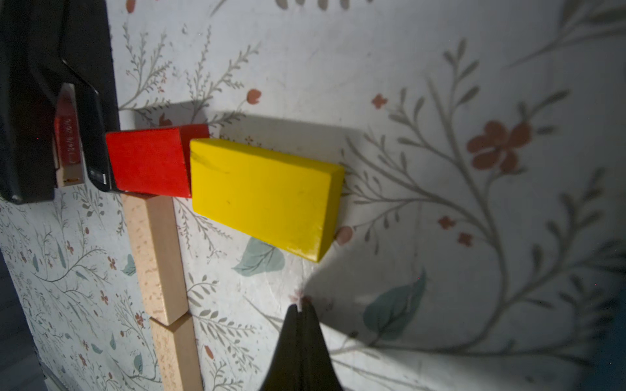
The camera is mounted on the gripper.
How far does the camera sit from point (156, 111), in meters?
0.116 m

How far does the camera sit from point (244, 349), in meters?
0.128 m

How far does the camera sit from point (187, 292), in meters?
0.142 m

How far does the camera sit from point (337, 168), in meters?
0.072 m

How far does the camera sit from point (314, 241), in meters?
0.071 m

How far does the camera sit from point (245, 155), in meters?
0.076 m

